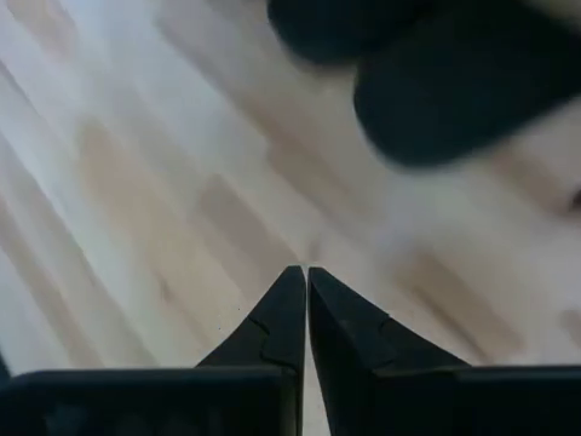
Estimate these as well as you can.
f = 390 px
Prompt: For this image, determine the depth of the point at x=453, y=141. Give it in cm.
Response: ~20.7 cm.

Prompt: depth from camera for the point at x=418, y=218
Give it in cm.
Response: ~22.0 cm.

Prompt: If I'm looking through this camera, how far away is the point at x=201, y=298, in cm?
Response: ~27.3 cm.

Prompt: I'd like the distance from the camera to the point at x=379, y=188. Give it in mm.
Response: ~229 mm.

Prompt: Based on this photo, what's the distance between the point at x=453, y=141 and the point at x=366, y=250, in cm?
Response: ~7.5 cm.

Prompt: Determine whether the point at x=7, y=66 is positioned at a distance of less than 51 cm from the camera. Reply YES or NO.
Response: YES.

